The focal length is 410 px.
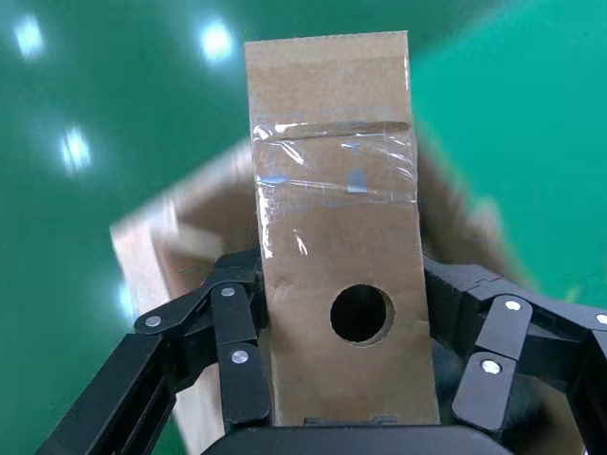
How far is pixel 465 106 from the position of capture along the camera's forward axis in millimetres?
546

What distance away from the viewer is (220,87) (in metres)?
0.626

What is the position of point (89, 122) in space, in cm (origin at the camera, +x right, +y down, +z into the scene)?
(-34.6, -17.0, 66.4)

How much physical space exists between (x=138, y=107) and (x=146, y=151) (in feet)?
0.248

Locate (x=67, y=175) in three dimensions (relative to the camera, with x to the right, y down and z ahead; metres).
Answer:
(-0.376, -0.082, 0.652)

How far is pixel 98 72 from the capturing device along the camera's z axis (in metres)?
0.671

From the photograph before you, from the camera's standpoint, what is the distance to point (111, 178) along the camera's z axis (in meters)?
0.644

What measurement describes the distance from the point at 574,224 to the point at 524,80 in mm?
195

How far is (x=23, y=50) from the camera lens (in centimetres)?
69.9

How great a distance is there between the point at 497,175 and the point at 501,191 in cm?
2.0

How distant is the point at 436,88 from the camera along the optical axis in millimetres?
558

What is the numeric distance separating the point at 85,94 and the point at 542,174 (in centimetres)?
69.2

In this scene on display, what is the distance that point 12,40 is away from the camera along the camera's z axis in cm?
70.5

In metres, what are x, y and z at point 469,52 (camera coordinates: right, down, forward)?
(0.223, -0.235, 0.555)

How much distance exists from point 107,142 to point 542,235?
63.7 cm

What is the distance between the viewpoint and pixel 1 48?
0.706 metres

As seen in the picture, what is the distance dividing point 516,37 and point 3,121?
2.628 feet

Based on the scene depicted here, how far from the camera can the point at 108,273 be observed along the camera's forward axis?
0.618 meters
